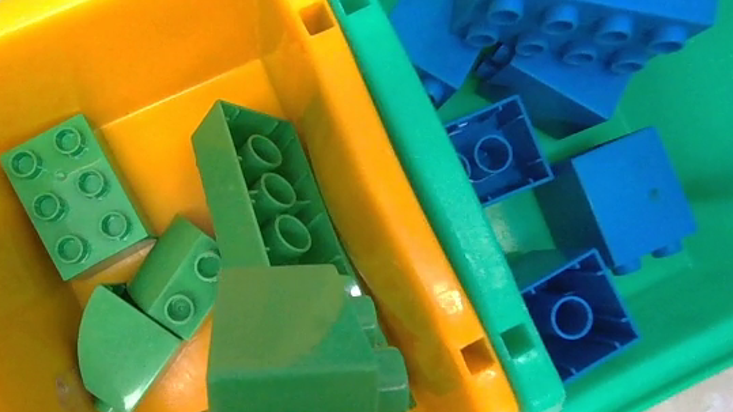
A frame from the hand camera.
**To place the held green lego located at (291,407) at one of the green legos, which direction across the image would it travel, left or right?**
left

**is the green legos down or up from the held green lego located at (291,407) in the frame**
up

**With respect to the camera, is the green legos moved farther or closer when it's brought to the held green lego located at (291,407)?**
closer

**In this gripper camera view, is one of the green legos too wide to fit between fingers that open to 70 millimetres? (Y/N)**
N

